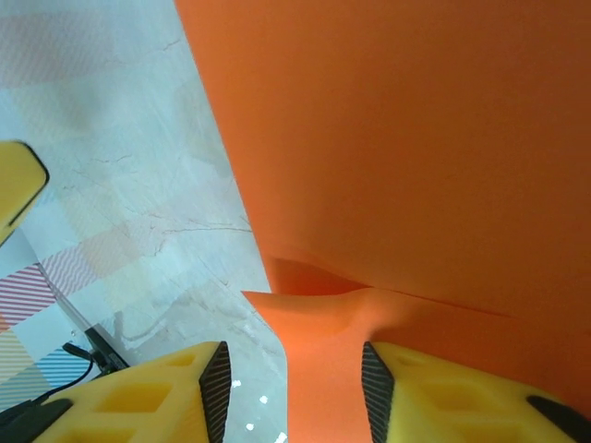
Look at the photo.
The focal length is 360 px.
Question: How far away from the viewer does the point at <394, 160> sit?
Answer: It's 2.5 inches away.

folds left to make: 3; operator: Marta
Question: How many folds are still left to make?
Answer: 3 folds

Question: Give me the range from the camera to the sheet at <416, 139>.
Answer: The sheet at <416, 139> sits about 2.4 inches away.

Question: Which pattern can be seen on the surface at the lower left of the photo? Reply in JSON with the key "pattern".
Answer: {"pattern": "multicoloured checks"}

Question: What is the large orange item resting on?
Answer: The orange item is resting on a light-coloured, cloth-like table covering.

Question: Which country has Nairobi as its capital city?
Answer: Kenya

Question: Which of these is closer to the viewer: the point at <307, 304> or the point at <420, 84>?
Answer: The nearer one is the point at <420, 84>.

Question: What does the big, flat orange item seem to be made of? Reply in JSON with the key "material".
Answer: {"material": "paper"}

